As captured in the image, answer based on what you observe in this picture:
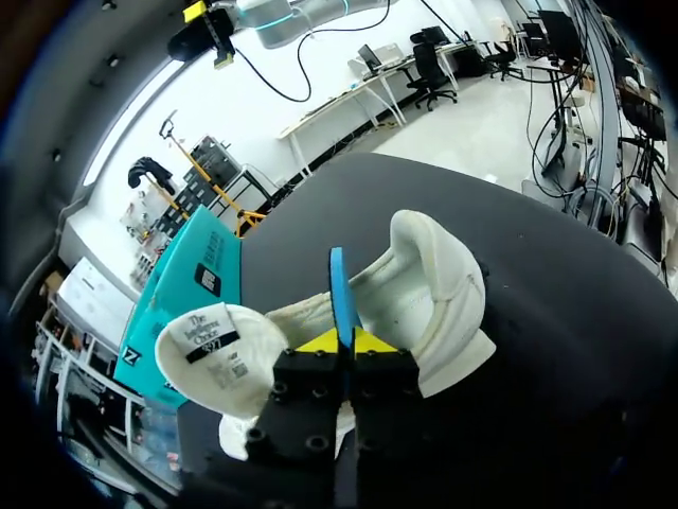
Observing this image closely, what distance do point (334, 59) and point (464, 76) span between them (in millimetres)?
2460

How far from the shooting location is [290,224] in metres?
0.463

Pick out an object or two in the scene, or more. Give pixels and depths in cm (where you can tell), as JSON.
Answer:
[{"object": "shoe", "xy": [428, 302]}, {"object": "blue insole", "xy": [339, 292], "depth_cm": 11.7}]

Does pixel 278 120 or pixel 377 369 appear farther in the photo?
pixel 278 120

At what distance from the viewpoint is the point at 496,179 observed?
1204mm

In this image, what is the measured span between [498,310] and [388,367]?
13.6 cm

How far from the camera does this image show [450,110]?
220.4cm

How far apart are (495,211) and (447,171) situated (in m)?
0.119

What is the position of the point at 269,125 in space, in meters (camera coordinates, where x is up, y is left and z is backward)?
(1.582, 1.001, -2.471)

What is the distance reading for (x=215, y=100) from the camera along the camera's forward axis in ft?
6.538

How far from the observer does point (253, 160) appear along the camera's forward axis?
8.550 feet

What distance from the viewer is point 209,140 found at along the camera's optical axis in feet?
6.599

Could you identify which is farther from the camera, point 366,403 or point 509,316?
point 509,316

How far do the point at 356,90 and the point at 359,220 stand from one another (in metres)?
2.648

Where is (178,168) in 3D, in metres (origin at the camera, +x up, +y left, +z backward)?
(0.995, 2.111, -2.082)

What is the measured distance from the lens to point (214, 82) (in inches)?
73.18

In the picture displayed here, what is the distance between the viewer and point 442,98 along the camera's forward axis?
2598 mm

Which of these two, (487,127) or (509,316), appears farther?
(487,127)
